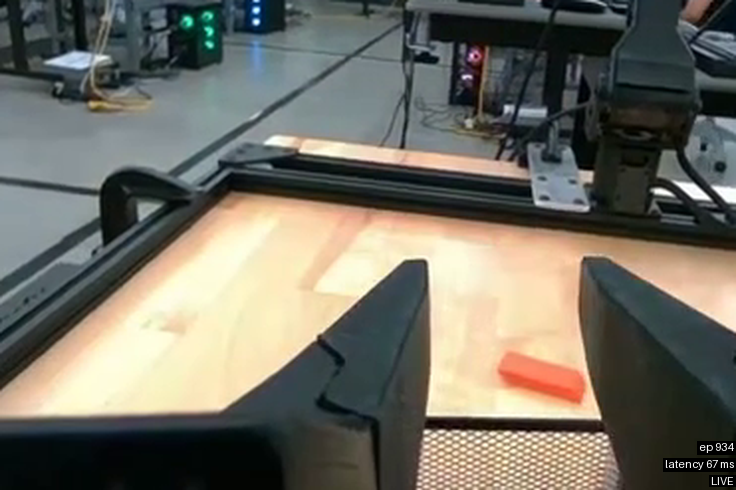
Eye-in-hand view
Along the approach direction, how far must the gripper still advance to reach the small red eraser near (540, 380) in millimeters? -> Estimated 207 millimeters.
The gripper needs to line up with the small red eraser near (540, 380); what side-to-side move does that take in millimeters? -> It comes to 43 millimeters right.
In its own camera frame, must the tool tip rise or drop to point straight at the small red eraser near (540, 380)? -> Camera frame says down.
